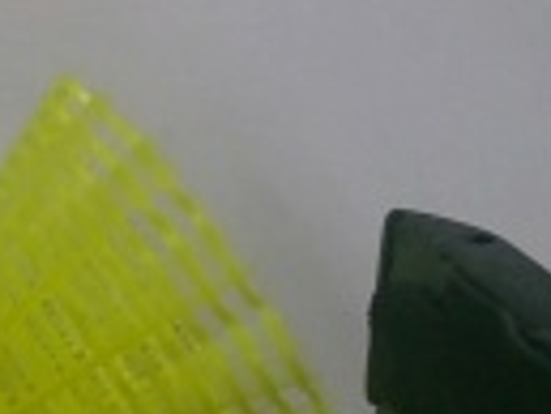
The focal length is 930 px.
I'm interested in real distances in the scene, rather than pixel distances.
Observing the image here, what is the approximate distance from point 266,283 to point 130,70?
4.7 centimetres

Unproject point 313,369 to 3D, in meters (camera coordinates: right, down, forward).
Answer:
(0.005, 0.027, 0.162)

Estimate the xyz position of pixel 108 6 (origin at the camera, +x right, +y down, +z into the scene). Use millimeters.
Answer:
(-32, -38, 175)

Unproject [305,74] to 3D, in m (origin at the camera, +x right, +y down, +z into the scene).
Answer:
(0.005, -0.025, 0.185)

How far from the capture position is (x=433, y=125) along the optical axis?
0.626 feet

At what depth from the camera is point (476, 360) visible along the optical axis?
0.088 metres

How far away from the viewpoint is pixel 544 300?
3.45 inches

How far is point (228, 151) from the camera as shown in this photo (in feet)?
0.566

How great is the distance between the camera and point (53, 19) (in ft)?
0.558

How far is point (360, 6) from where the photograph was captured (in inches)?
7.74

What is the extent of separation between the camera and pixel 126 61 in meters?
0.172

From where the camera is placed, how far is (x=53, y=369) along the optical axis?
4.80 inches

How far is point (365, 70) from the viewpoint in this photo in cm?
19.0

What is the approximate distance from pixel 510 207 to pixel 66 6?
0.300 ft
